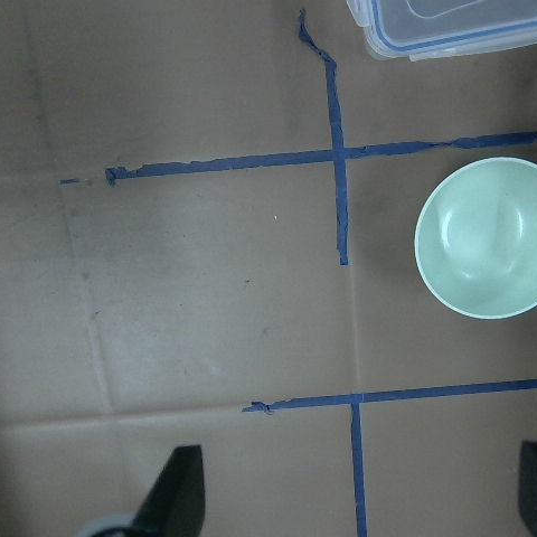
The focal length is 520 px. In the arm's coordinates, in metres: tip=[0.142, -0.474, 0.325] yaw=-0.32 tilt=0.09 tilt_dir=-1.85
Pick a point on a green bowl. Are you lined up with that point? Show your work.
Green bowl: at (498, 226)
Spot straight below the gripper: (332, 267)
Gap right in the picture ≈ 0.151 m
Gap up in the picture ≈ 0.036 m
Picture right, in the arm's axes = (cos(yaw), sin(yaw)) = (cos(-0.32), sin(-0.32)) = (0.949, -0.315)
Picture up, in the arm's axes = (-sin(yaw), cos(yaw)) = (0.315, 0.949)
Move = gap right · picture right + gap up · picture up = 0.151 · (0.949, -0.315) + 0.036 · (0.315, 0.949) = (0.155, -0.013) m
Target = tip + move = (0.142, -0.474) + (0.155, -0.013) = (0.297, -0.487) m
Distance to move = √(0.155² + (-0.013)²) = 0.156 m
Lined up (within 0.02 m)? 0.156 ≥ 0.02, so no
